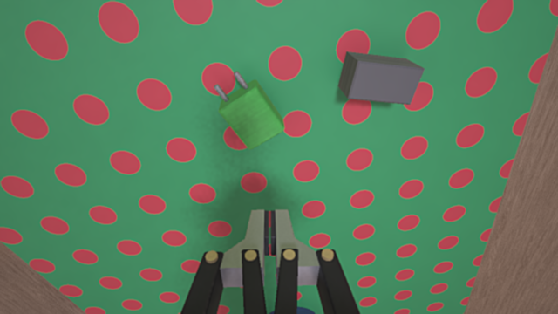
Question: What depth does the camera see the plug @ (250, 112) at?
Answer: Depth: 21.7 cm.

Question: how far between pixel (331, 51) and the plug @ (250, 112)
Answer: The distance is about 8.2 cm.

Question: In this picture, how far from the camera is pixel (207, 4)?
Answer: 19.5 cm or so.

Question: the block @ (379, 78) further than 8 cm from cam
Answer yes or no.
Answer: yes

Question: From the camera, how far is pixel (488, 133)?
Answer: Maybe 27.3 cm.

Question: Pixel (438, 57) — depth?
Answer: Roughly 22.8 cm.

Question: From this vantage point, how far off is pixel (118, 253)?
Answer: 32.9 cm from the camera.

